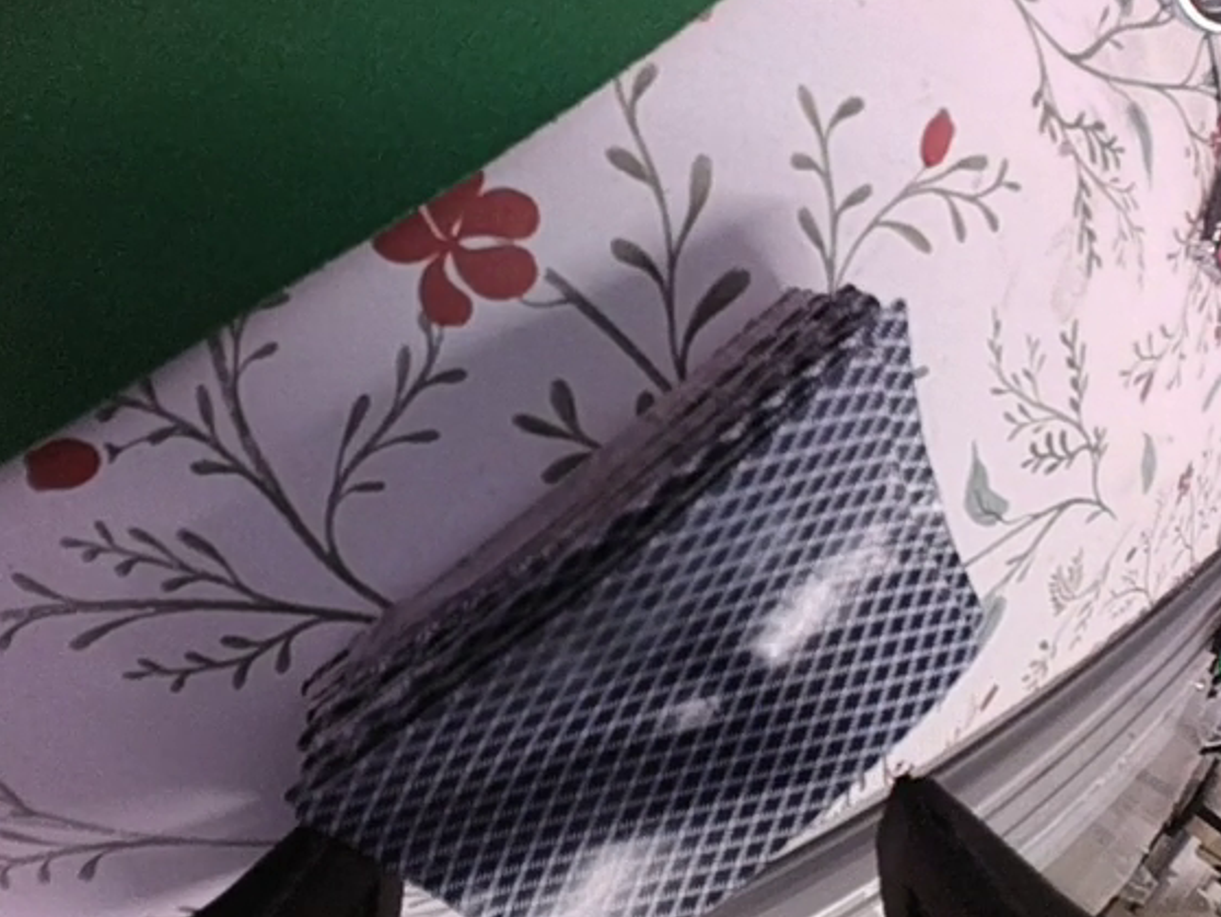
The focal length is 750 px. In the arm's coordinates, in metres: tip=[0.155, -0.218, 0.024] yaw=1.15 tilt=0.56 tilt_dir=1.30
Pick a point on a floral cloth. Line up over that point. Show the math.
Floral cloth: at (948, 121)
Spot straight below the gripper: (641, 818)
Error right in the picture ≈ 0.074 m
Error up in the picture ≈ 0.092 m
Picture right, in the arm's axes = (cos(yaw), sin(yaw)) = (cos(1.15), sin(1.15)) = (0.408, 0.913)
Picture up, in the arm's axes = (-sin(yaw), cos(yaw)) = (-0.913, 0.408)
Move = error right × picture right + error up × picture up = 0.074 × (0.408, 0.913) + 0.092 × (-0.913, 0.408) = (-0.054, 0.105) m
New position = tip + move = (0.155, -0.218) + (-0.054, 0.105) = (0.101, -0.113) m
Length of the move = √((-0.054)² + 0.105²) = 0.118 m
Lined up before moving (within 0.02 m)? 0.118 ≥ 0.02, so no
